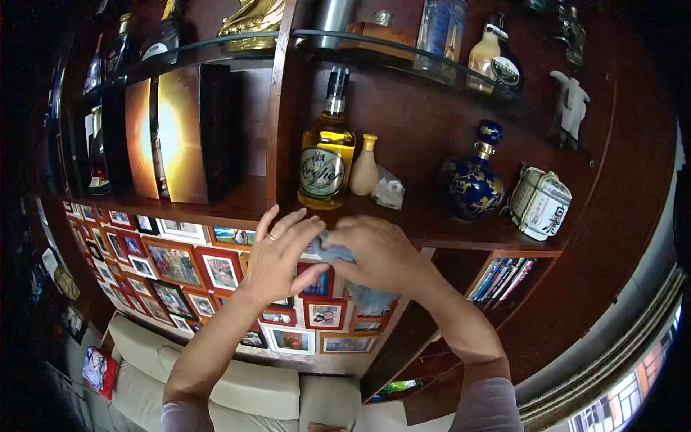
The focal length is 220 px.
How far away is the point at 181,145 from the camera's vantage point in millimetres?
285

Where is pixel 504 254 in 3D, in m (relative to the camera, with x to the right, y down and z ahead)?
(0.352, 0.080, 0.432)

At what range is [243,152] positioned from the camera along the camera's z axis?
44.7cm

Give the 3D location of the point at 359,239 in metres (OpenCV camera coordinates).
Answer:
(0.004, 0.022, 0.257)

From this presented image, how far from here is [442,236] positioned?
474mm

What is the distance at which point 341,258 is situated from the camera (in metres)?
0.278

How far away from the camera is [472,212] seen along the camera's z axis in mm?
432

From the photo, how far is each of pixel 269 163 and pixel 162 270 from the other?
80.0cm

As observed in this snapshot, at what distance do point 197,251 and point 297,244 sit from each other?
0.544 metres

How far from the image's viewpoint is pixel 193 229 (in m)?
0.539

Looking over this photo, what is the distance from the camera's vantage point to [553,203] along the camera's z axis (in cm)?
39.5

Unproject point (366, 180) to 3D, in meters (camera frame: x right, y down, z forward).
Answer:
(0.023, -0.085, 0.463)

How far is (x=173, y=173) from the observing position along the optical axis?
30.6 cm

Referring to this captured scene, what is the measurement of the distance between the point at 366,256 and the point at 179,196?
14.94 inches

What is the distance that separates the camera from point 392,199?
446mm
